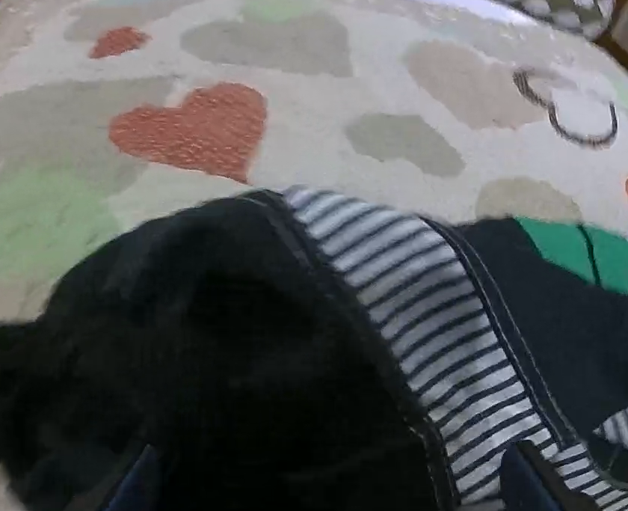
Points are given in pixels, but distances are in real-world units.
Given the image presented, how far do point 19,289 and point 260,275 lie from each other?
0.395 feet

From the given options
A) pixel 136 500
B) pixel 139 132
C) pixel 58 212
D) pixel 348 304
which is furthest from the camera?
pixel 139 132

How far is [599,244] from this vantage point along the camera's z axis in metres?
0.224

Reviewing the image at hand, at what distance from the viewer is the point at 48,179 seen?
0.214m

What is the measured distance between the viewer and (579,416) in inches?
5.37

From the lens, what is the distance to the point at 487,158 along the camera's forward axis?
0.907 ft

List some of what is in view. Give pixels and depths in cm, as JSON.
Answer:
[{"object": "dark pants", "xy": [262, 383], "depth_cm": 12.0}, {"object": "striped waistband", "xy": [412, 323], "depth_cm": 13.6}]

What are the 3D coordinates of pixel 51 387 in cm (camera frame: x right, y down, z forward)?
(-8.3, 3.8, 12.3)

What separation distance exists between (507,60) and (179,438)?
1.405ft

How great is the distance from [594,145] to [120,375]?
1.220 feet

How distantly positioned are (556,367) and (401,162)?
151 millimetres

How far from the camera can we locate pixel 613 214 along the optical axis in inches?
10.59

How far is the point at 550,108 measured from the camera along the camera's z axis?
1.132 feet

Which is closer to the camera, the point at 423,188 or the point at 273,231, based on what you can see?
the point at 273,231

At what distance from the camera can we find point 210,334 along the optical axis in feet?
0.408

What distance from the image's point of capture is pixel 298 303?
0.423ft

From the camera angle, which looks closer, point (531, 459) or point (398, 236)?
point (531, 459)

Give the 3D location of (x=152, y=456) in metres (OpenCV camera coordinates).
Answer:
(-0.040, 0.047, 0.099)
